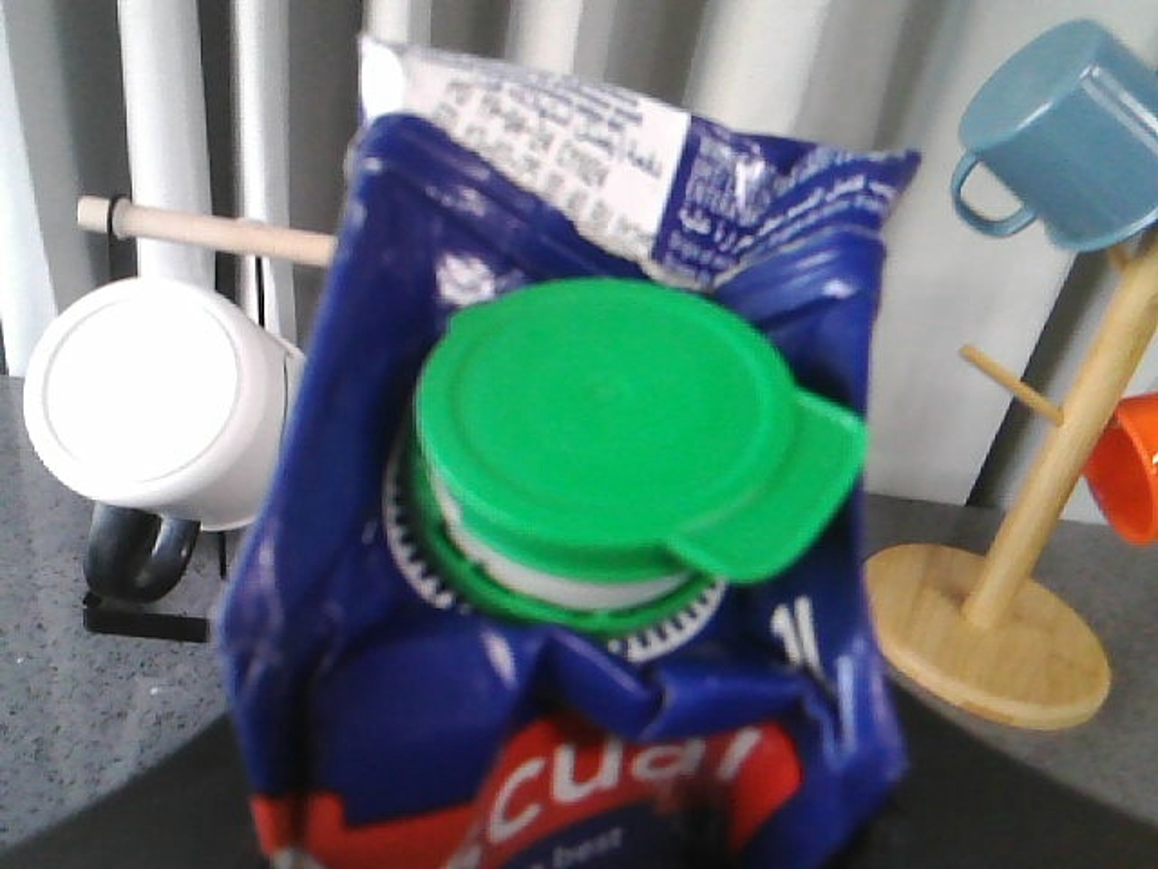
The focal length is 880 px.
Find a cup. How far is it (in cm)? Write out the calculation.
Pixel: (1119, 466)
Opposite edges: (1120, 402), (1120, 534)
Span in pixels = 534 - 402 = 132 px
Physical span ≈ 6.6 cm
Distance from the camera = focal length · physical span / span in pixels = 880 · 6.6 / 132 = 44.0 cm
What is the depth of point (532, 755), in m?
0.07
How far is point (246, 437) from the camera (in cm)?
31.7
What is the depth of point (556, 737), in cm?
6.6
